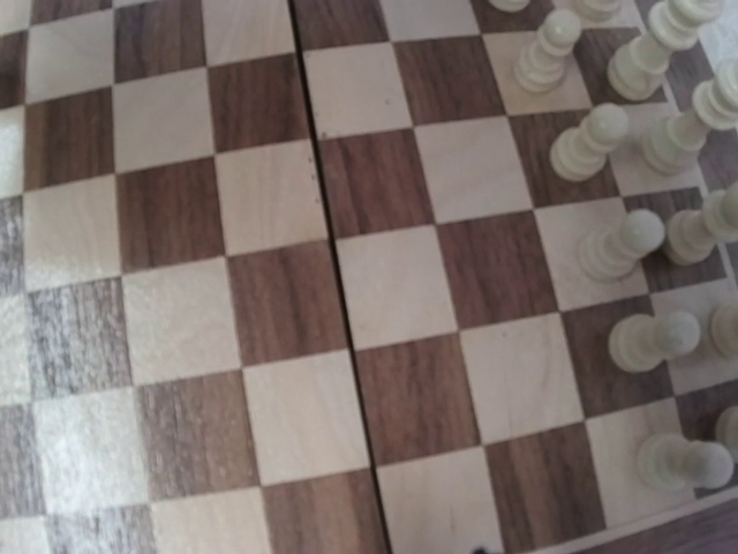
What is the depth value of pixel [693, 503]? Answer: 148mm, roughly.
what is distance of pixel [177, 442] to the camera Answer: It's 145mm away.
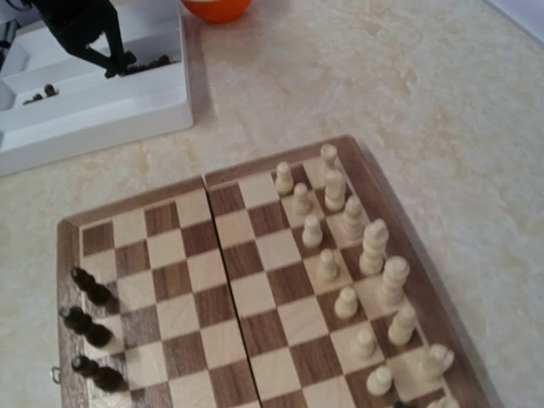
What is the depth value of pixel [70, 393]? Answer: 288mm, roughly.
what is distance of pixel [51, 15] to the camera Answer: It's 387mm away.
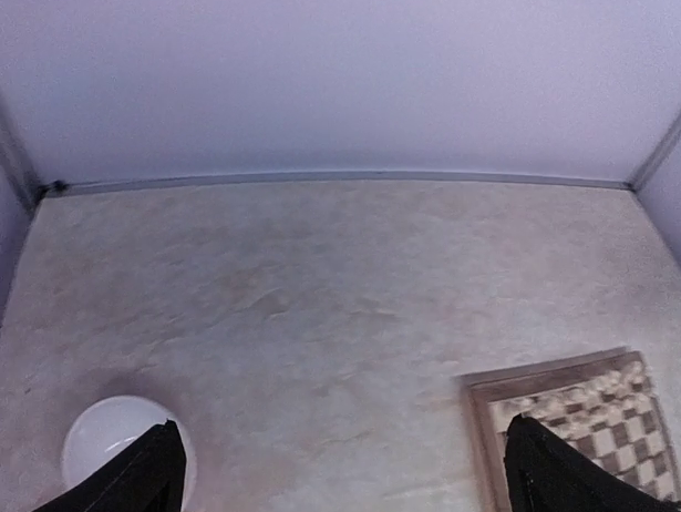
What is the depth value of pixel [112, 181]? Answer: 505mm, roughly.
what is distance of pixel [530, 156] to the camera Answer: It's 626mm away.
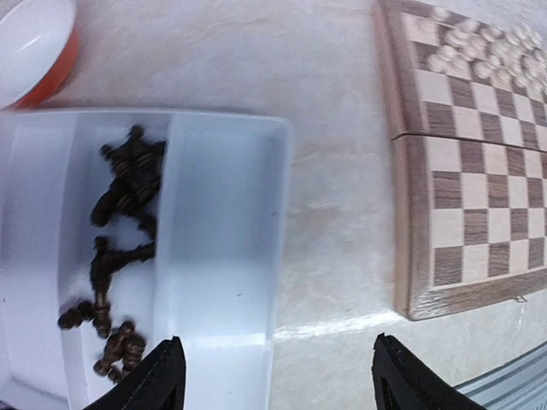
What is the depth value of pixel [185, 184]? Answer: 218mm, roughly.
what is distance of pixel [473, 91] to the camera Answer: It's 220mm away.
